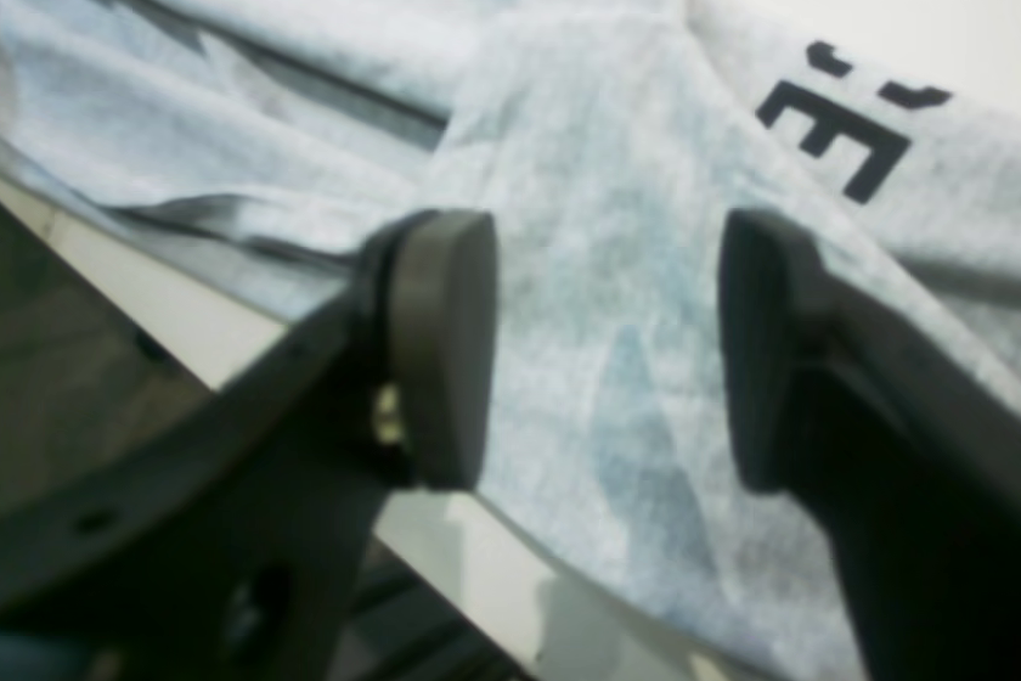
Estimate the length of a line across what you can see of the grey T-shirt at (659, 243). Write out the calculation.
True span ≈ 14.0 cm
Edges: (520, 528), (769, 22)
Span in pixels = √((769 - 520)² + (528 - 22)²) = 564 px
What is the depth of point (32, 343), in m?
1.374
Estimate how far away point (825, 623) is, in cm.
14.9
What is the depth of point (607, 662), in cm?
18.9
